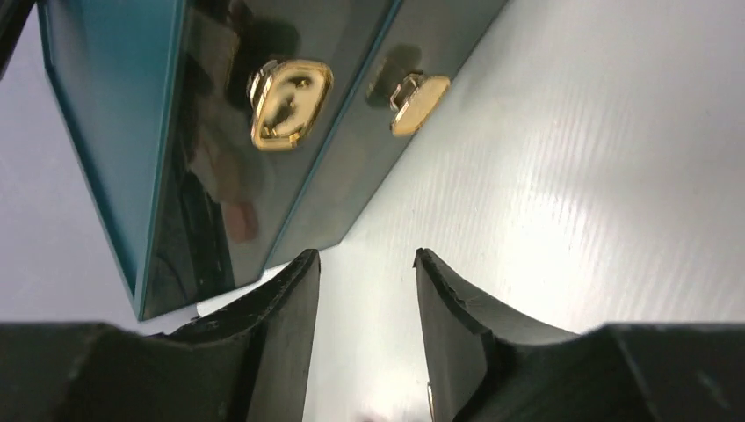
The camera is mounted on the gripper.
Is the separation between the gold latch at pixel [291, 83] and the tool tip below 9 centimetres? yes
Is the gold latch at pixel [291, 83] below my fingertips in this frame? no
